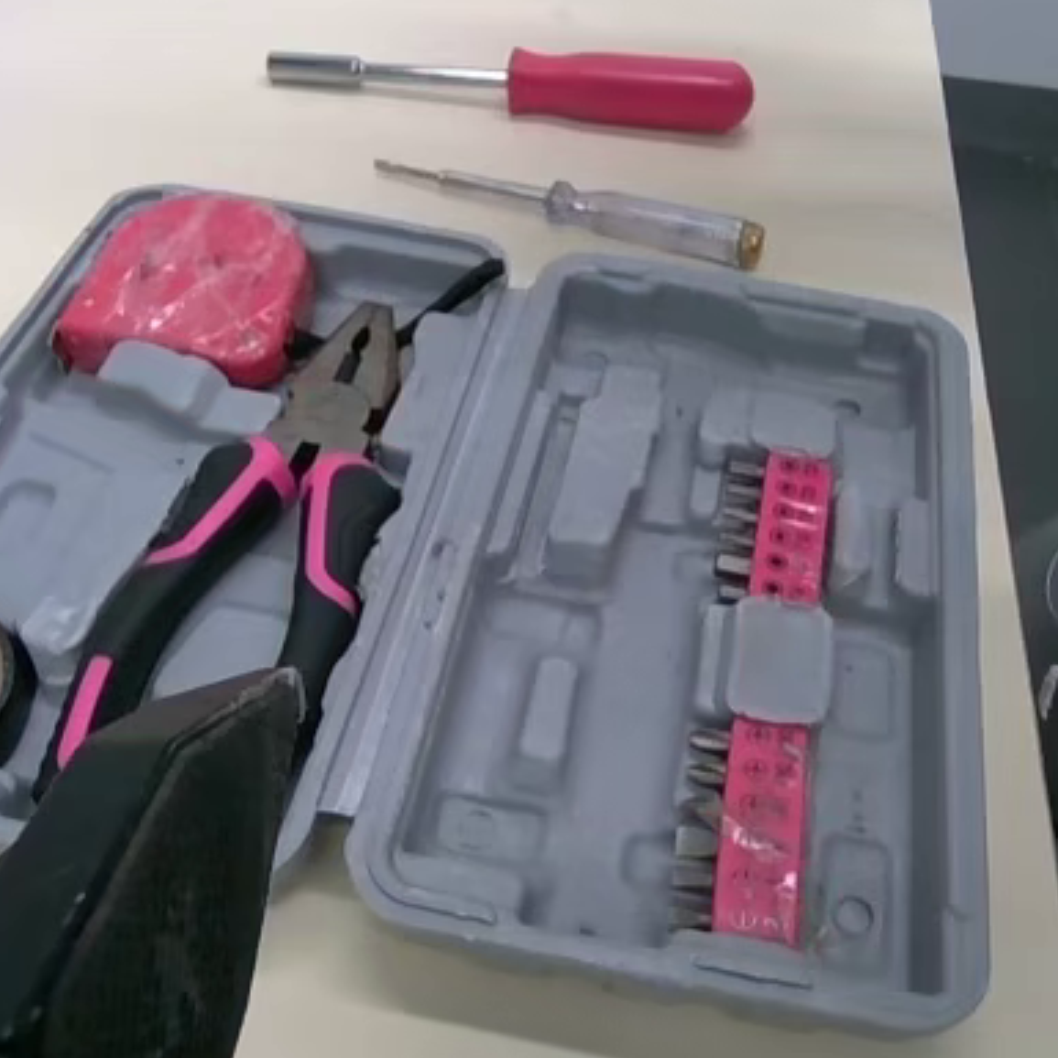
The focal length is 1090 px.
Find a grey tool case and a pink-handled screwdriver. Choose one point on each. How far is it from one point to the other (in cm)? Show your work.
Grey tool case: at (545, 644), depth ~ 23.9 cm
Pink-handled screwdriver: at (594, 86), depth ~ 37.5 cm
Gap across the image ~ 18.8 cm
Depth gap = 37.5 - 23.9 = 13.6 cm
Straight-line distance = sqrt(gap across the image**2 + depth gap**2) = sqrt(18.8**2 + 13.6**2) = 23.2 cm
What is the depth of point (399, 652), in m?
0.223
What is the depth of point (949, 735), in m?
0.219
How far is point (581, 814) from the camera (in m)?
0.222
